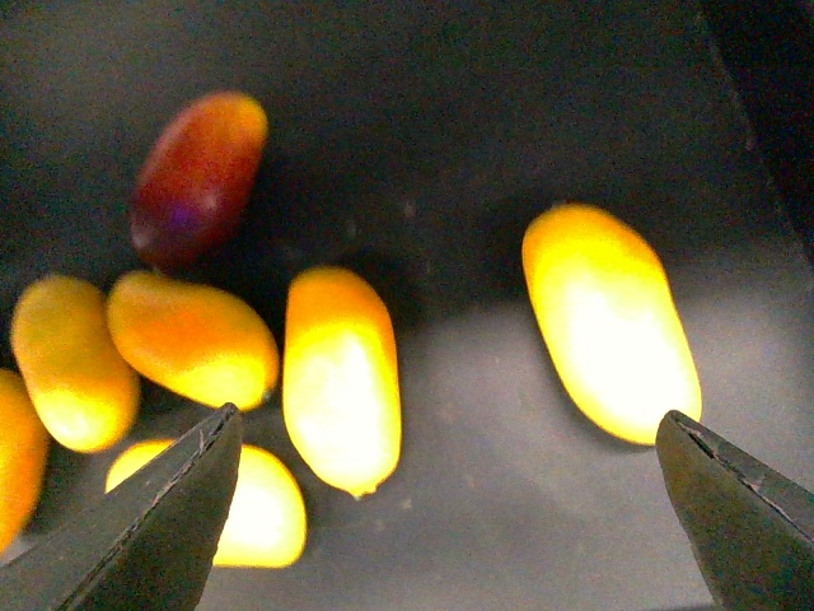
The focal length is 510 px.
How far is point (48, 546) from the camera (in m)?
0.063
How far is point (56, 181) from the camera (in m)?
0.365
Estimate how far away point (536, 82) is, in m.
0.303
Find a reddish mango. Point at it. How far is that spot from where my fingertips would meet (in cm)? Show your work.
Where the fingertips would meet: pixel (446, 425), depth ≈ 10.0 cm
Reddish mango: pixel (197, 158), depth ≈ 29.9 cm
Forward = object depth − fingertip depth = 29.9 − 10.0 = 19.9 cm
Right of the fingertips ≈ -13.2 cm
Down from the fingertips ≈ -11.3 cm
Straight-line distance = √(forward² + right² + down²) = √(19.9² + (-13.2)² + (-11.3)²) = 26.4 cm
